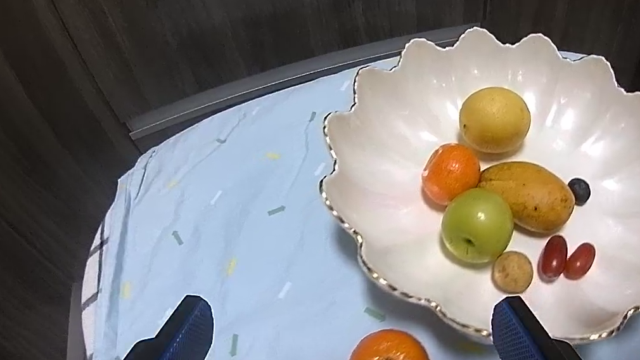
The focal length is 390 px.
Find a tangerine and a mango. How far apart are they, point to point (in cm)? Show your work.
Tangerine: pixel (450, 173), depth ≈ 26.4 cm
Mango: pixel (531, 195), depth ≈ 24.8 cm
Difference in the image plane ≈ 5.7 cm
Depth difference = 26.4 − 24.8 = 1.6 cm
Total distance = √(difference in the image plane² + depth difference²) = √(5.7² + 1.6²) = 5.9 cm
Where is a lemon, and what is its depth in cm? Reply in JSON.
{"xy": [495, 119], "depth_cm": 28.0}
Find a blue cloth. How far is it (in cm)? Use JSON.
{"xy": [230, 246], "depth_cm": 29.9}
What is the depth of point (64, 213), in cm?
60.4
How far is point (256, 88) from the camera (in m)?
0.538
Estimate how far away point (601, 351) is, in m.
0.208
